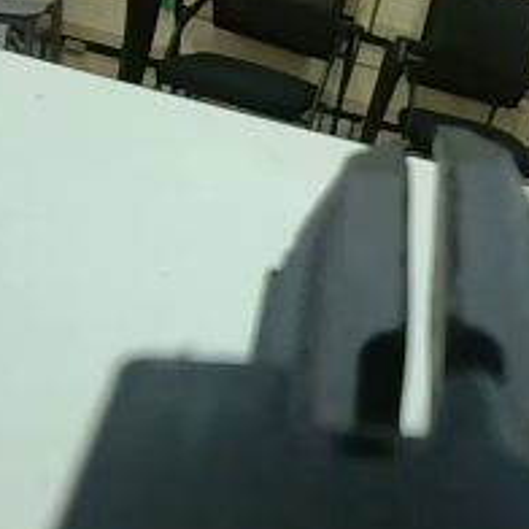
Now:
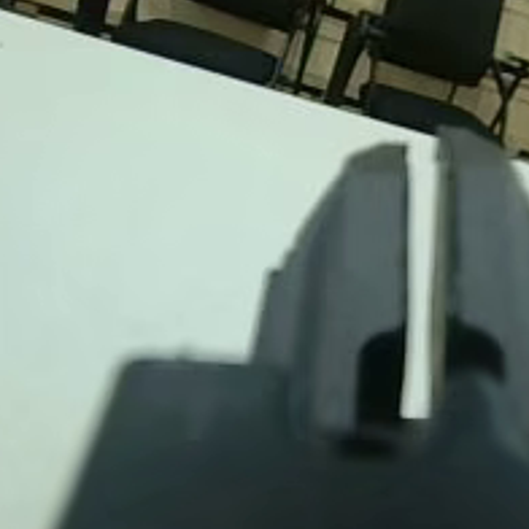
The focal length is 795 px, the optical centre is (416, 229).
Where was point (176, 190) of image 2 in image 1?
[207, 243]
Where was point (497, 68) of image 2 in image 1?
out of view
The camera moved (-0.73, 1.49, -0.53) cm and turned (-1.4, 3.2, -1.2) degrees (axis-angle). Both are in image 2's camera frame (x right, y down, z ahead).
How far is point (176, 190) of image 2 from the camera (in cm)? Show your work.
In image 1: (207, 243)
Lens distortion: small
With the camera's turn undone = (207, 243) rotated by (1.4, -3.2, 1.2) degrees = (159, 219)
Disparity in y = 219 − 190 = 29 px
Pixels from centre = 219 − 229 = -10 px
Depth = (focal length × move down − pixels from centre × move ahead) / disparity = (795 × 1.49 − (-10) × (-0.53)) / 29 = (1184.55 − 5.3) / 29 = 1179.25 / 29 = 40.7 cm
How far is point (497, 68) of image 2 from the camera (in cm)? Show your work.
In image 1: out of view, so can't triangulate
Estimated depth ≈ 284.7 cm
